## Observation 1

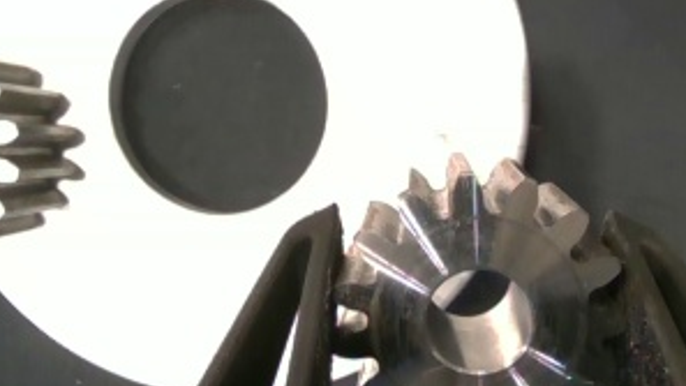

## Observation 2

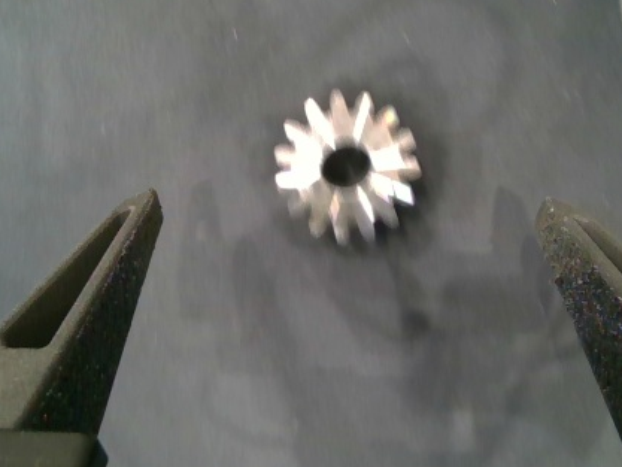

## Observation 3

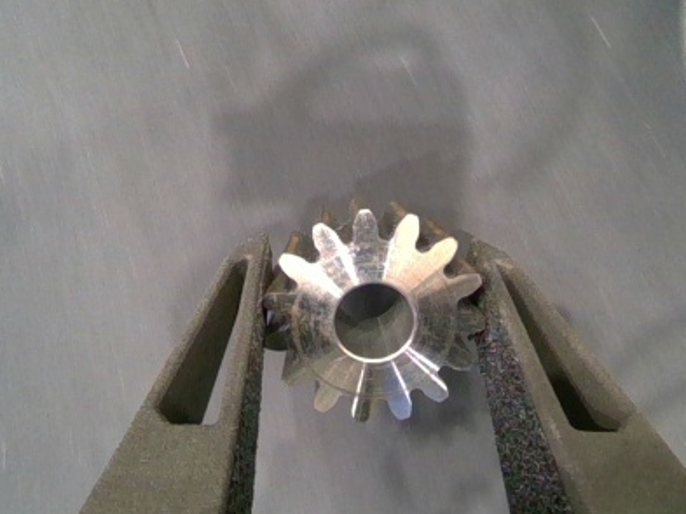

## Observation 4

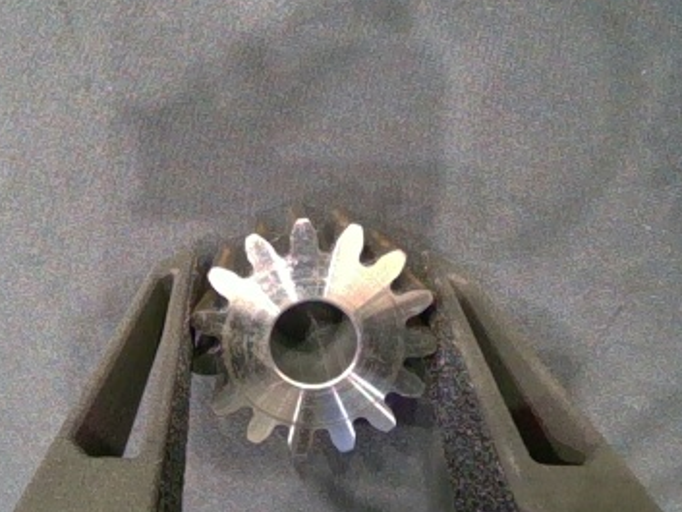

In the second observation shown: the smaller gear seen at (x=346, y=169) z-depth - 14.9 centimetres
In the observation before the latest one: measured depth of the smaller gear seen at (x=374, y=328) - 11.2 centimetres
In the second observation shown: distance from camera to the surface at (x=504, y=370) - 18.0 centimetres
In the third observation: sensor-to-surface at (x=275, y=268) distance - 12.6 centimetres
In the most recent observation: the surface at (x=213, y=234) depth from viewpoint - 12.5 centimetres
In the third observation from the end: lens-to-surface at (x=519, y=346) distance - 17.8 centimetres
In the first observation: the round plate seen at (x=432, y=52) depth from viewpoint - 17.3 centimetres
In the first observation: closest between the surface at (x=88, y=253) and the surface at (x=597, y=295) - the surface at (x=597, y=295)
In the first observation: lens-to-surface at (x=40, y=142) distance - 16.8 centimetres
